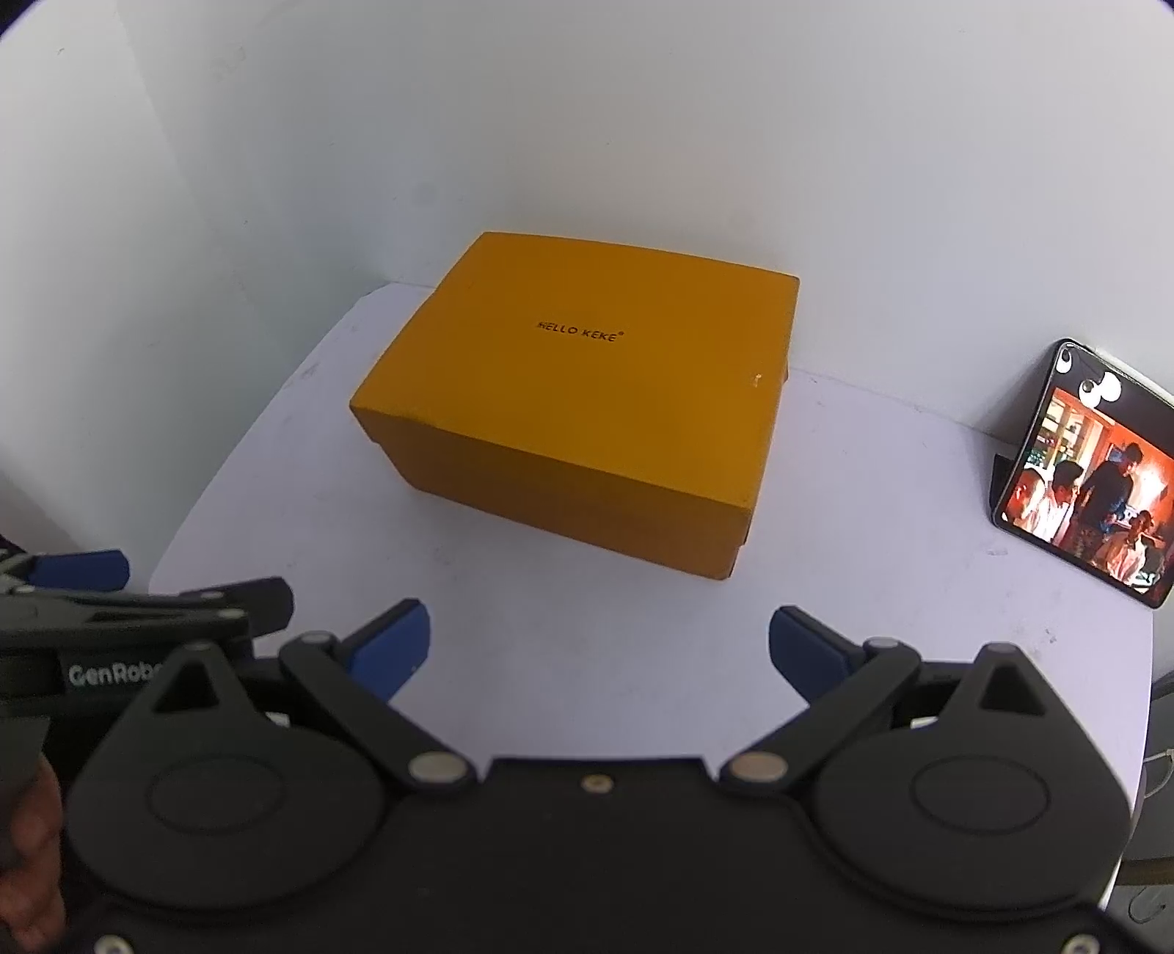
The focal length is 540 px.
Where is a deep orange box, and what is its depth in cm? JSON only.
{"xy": [593, 392], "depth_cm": 34.5}
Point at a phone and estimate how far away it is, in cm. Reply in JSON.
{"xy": [1062, 485], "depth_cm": 35.1}
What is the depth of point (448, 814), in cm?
5.0
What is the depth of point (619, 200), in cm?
38.3
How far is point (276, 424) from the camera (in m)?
0.567
